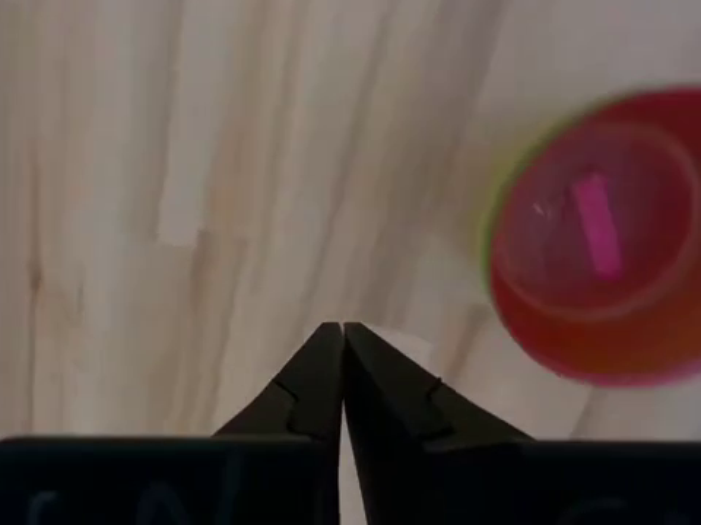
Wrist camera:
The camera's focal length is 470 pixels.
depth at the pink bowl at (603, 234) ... 24.1 centimetres
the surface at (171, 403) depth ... 27.5 centimetres
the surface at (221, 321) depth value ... 25.8 centimetres
